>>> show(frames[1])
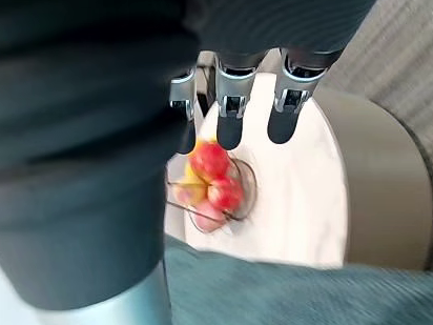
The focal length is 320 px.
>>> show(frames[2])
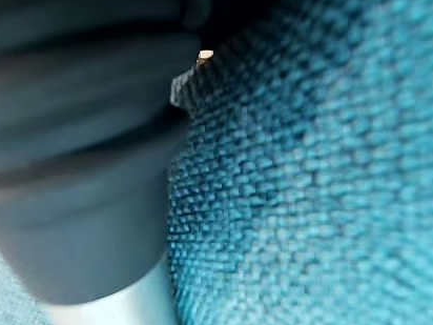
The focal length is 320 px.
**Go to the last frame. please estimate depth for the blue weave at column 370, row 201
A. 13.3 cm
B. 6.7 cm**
B

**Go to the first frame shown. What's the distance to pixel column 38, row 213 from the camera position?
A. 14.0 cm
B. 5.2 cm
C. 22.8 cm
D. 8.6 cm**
B

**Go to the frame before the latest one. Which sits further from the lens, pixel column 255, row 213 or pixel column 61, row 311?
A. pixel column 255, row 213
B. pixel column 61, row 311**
A

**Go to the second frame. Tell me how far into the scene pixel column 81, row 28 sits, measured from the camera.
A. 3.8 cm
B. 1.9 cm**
A

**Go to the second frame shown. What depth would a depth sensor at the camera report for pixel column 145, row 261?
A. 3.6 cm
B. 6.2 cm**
B

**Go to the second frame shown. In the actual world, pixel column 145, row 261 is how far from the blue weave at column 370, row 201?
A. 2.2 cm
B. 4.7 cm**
B

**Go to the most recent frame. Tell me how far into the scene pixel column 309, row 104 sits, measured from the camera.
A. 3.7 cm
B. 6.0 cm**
B

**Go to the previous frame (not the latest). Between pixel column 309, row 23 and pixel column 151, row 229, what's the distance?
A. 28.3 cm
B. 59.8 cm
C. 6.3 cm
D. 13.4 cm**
C

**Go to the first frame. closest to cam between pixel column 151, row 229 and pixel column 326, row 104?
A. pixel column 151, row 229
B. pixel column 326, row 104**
A

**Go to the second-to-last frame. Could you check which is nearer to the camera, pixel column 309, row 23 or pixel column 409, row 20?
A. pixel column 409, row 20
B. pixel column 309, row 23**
B

